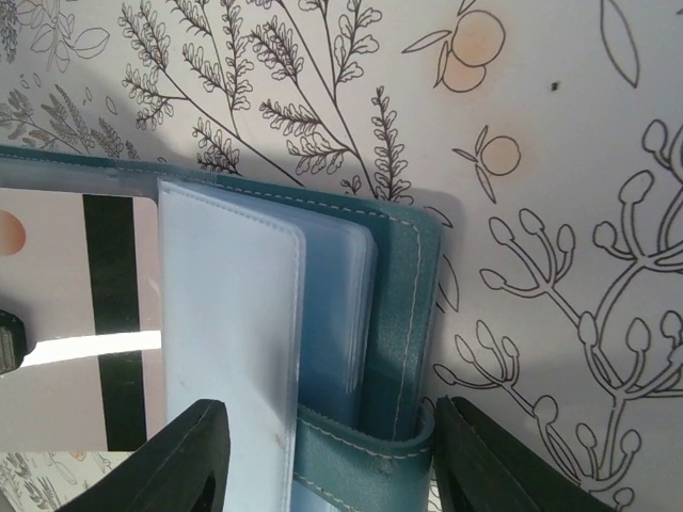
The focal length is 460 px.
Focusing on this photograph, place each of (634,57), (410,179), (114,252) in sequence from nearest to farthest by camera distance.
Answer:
(634,57) < (410,179) < (114,252)

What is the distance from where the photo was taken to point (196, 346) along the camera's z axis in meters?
0.119

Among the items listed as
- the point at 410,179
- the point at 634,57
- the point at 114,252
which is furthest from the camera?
the point at 114,252

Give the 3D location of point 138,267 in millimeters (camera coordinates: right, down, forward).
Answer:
(-56, 3, 124)

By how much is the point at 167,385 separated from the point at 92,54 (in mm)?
106

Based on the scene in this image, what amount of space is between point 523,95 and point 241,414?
91mm

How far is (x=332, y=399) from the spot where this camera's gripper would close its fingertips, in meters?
0.005

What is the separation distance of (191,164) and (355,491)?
0.092 meters

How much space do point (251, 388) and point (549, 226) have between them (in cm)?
7.2

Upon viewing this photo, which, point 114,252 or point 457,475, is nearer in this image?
point 457,475

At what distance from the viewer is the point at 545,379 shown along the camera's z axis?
0.277ft

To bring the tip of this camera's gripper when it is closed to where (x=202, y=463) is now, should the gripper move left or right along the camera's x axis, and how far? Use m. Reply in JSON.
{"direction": "left", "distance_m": 0.023}

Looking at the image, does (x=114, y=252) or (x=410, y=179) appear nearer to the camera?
(x=410, y=179)

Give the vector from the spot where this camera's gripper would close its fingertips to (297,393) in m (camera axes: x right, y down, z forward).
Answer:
(-0.008, -0.005, 0.002)

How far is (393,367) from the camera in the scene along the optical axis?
0.093 metres

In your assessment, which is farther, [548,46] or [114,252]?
[114,252]

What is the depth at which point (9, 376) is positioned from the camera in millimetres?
131

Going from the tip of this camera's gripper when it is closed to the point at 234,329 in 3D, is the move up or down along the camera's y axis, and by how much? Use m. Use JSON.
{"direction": "up", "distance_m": 0.018}

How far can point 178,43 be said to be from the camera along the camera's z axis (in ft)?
0.392

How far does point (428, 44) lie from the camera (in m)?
0.084

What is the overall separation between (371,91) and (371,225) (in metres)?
0.027

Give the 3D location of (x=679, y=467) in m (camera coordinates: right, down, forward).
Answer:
(0.055, 0.035, 0.076)

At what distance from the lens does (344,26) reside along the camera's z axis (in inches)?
3.65

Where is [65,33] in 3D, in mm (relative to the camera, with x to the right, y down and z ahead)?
(-91, -73, 147)

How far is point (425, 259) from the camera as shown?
88mm

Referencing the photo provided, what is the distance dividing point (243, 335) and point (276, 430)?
22 millimetres

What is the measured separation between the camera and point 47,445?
0.140 meters
